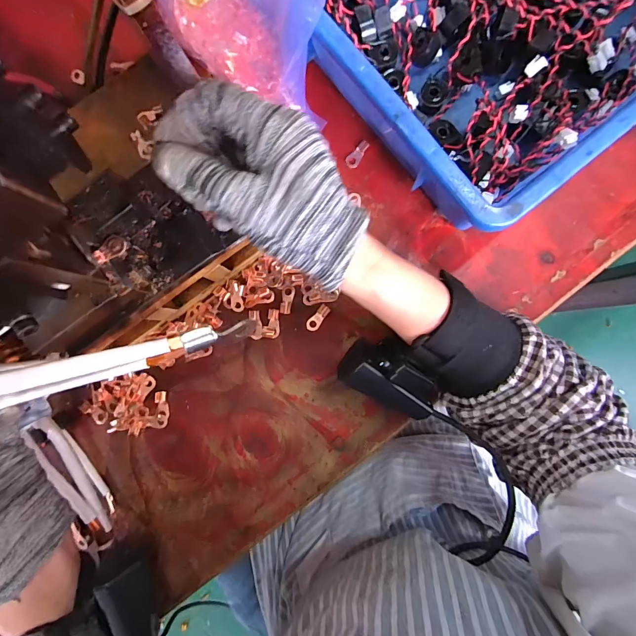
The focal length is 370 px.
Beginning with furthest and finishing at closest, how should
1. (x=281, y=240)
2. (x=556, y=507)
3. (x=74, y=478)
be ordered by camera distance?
(x=74, y=478) → (x=556, y=507) → (x=281, y=240)

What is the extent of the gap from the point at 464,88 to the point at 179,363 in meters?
0.34

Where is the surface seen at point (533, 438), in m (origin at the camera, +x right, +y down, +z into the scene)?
(0.147, 0.082, 0.252)

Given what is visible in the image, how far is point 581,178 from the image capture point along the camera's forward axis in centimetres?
31.8

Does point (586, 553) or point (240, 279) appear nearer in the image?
point (586, 553)

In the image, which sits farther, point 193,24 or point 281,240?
point 193,24

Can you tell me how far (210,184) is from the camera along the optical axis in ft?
0.60

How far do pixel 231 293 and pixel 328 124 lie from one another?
0.573ft

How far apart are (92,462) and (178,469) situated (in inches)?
3.00

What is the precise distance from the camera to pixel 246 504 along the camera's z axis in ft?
1.04

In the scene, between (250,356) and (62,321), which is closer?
(62,321)

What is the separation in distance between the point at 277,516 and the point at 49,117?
312mm

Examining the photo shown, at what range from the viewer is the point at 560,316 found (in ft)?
3.60

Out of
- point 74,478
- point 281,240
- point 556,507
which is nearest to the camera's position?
point 281,240

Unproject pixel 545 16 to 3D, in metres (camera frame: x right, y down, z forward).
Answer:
(0.179, -0.237, 0.290)

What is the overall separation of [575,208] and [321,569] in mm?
414

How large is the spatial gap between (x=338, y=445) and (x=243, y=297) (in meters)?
0.15

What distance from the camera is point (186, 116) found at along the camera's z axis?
18.5 centimetres

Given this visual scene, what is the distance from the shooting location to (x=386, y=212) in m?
0.32

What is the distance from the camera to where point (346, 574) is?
357mm

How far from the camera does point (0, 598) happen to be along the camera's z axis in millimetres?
217

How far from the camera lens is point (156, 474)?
0.32 m

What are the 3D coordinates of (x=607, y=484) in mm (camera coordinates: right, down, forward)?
(165, 95, 210)
